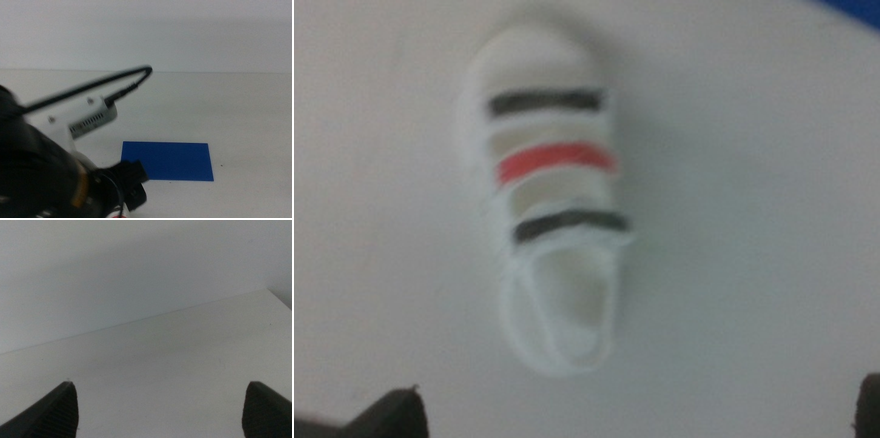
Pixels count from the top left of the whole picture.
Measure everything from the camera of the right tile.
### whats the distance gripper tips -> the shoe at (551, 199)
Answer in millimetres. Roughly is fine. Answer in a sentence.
The straight-line distance between the gripper tips and the shoe at (551, 199) is 123 millimeters.

